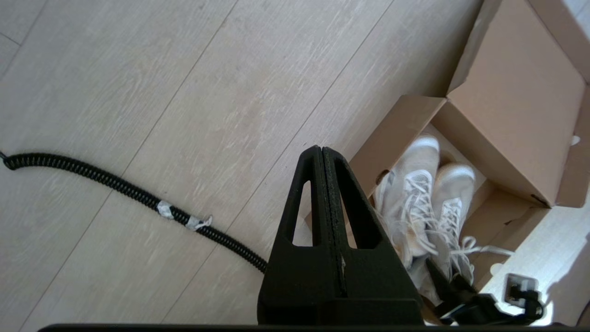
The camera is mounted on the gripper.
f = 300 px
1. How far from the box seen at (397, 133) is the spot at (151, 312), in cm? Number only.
56.8
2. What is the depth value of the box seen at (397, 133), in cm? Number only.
50.5
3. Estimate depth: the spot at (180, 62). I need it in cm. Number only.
48.4
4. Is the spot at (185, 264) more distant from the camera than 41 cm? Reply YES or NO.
YES
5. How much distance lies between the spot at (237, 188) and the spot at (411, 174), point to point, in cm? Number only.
32.0
